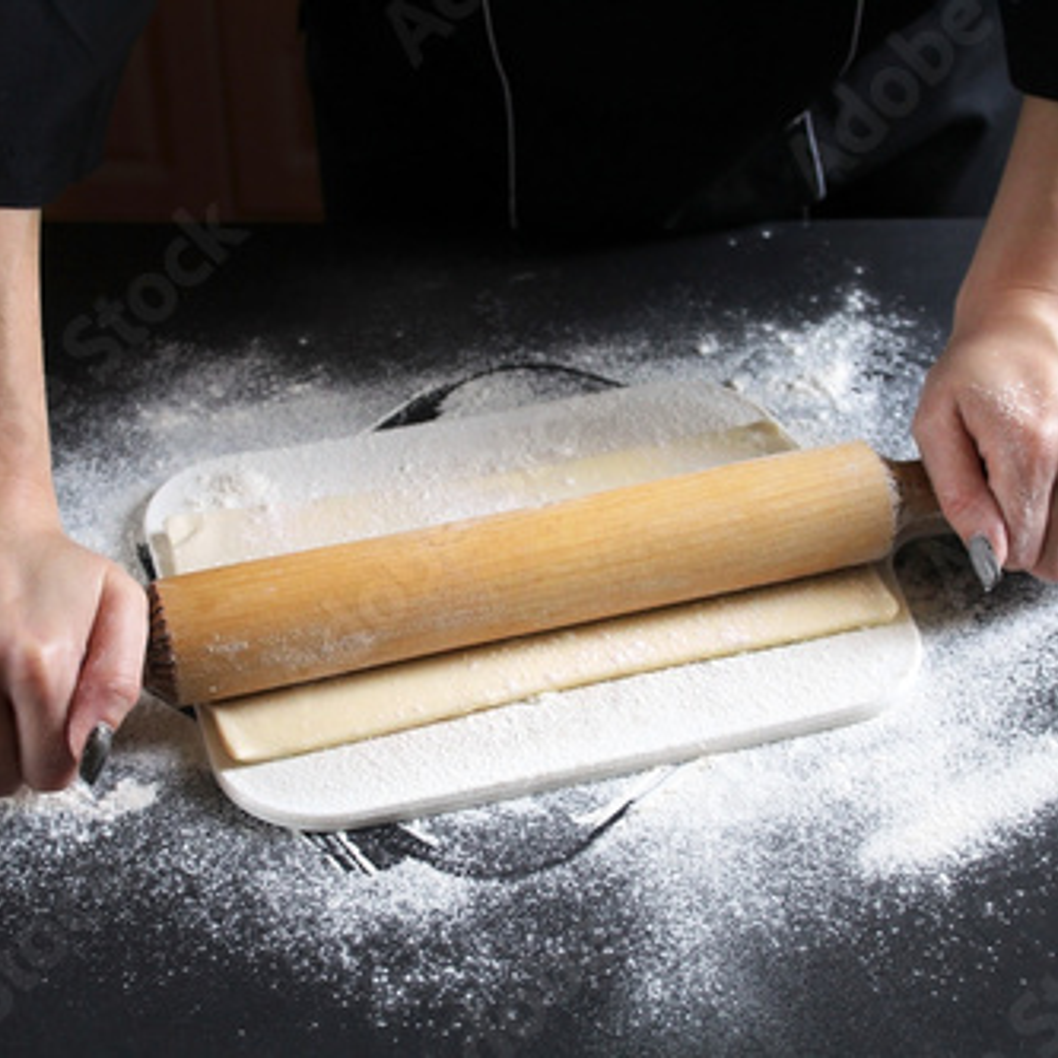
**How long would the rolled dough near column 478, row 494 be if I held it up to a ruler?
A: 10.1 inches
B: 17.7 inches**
A

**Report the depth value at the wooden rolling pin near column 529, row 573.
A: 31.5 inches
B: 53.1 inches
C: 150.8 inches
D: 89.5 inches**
A

